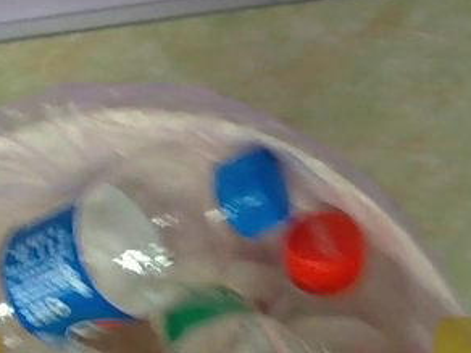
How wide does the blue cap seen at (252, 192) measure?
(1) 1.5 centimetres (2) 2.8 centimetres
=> 2
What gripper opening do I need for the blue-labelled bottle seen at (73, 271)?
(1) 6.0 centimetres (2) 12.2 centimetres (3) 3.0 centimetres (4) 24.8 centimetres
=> 1
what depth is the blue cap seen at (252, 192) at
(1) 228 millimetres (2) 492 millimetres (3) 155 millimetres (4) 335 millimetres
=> 1
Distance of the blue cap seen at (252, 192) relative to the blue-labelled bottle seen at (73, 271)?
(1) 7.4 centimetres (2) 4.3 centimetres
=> 1
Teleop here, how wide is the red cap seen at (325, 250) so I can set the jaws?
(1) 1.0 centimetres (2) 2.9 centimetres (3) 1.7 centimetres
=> 2
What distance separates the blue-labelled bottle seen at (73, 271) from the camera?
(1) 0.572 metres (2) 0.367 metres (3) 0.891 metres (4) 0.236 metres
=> 4
